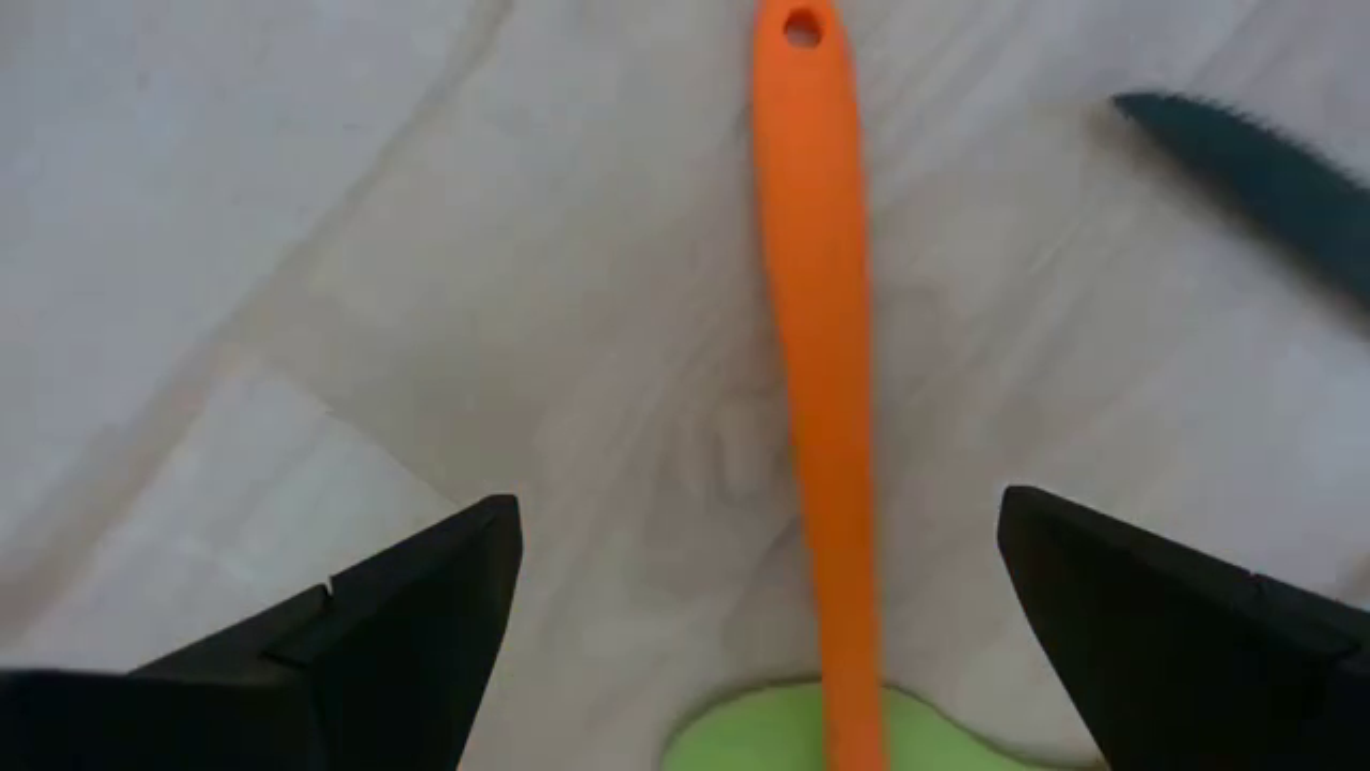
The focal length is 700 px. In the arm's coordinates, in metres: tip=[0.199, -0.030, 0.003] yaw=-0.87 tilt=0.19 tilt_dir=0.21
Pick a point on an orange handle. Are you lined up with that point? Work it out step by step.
Orange handle: pixel (825, 367)
Where the gripper would land: (738, 481)
Gap right in the picture ≈ 0.012 m
Gap up in the picture ≈ 0.022 m
Picture right, in the arm's axes = (cos(yaw), sin(yaw)) = (cos(-0.87), sin(-0.87)) = (0.645, -0.764)
Picture up, in the arm's axes = (-sin(yaw), cos(yaw)) = (0.764, 0.645)
Move = gap right · picture right + gap up · picture up = 0.012 · (0.645, -0.764) + 0.022 · (0.764, 0.645) = (0.025, 0.005) m
Target = tip + move = (0.199, -0.030) + (0.025, 0.005) = (0.224, -0.025) m
Length of the move = √(0.025² + 0.005²) = 0.025 m
Lined up (within 0.02 m)? 0.025 ≥ 0.02, so no
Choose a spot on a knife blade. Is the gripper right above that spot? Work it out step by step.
Knife blade: pixel (1255, 159)
Where the gripper would land: (738, 481)
Gap right in the picture ≈ 0.087 m
Gap up in the picture ≈ 0.058 m
Picture right, in the arm's axes = (cos(yaw), sin(yaw)) = (cos(-0.87), sin(-0.87)) = (0.645, -0.764)
Picture up, in the arm's axes = (-sin(yaw), cos(yaw)) = (0.764, 0.645)
Move = gap right · picture right + gap up · picture up = 0.087 · (0.645, -0.764) + 0.058 · (0.764, 0.645) = (0.100, -0.029) m
Target = tip + move = (0.199, -0.030) + (0.100, -0.029) = (0.299, -0.059) m
Length of the move = √(0.100² + (-0.029)²) = 0.104 m
Lined up (within 0.02 m)? 0.104 ≥ 0.02, so no
